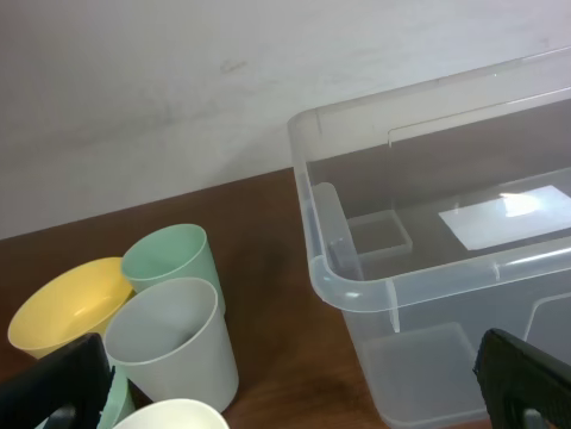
> Which way is the green cup seen at 170,255, left or right of the gripper jaws?
left
> How much approach distance remains between the fingertips and the green cup seen at 170,255, in centimetres?
roughly 23.7 centimetres
> How far does the container seen at 488,174 lie from the point of view of this shot, in centimetres?
roughly 42.2 centimetres
> You're trying to reach the container seen at 488,174. Move left or right?
right
